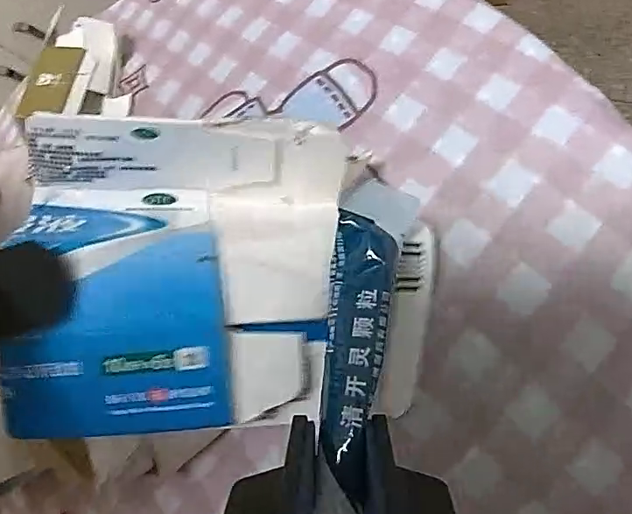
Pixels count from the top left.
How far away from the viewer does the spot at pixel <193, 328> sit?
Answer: About 13.0 centimeters.
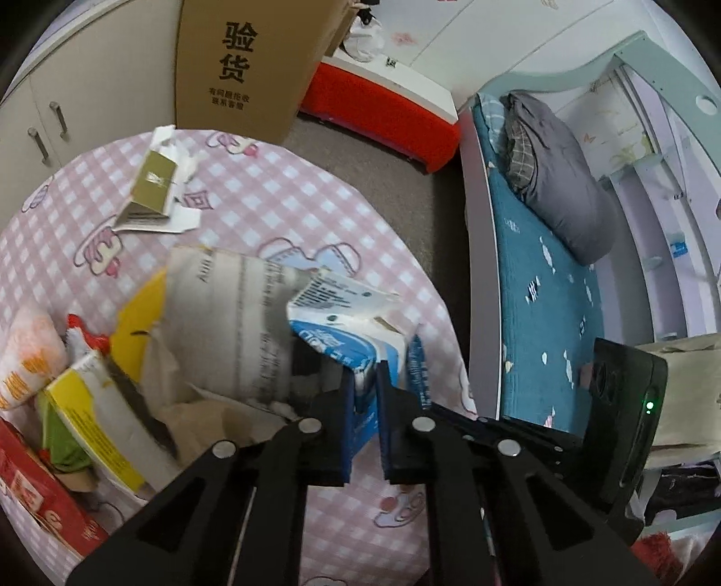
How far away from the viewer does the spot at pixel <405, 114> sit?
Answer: About 99.8 centimeters.
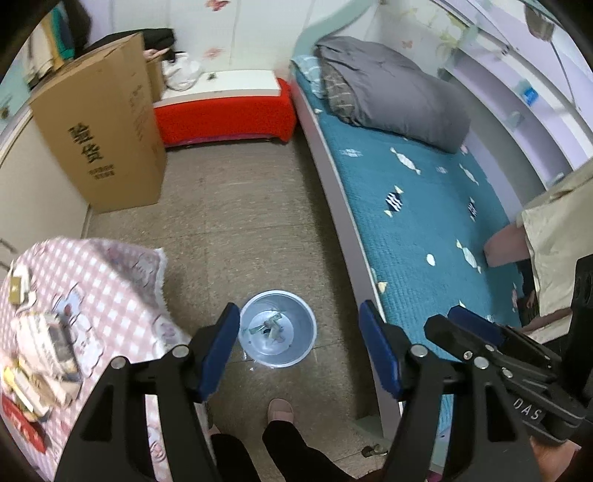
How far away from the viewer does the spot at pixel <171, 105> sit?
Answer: About 85.0 centimeters.
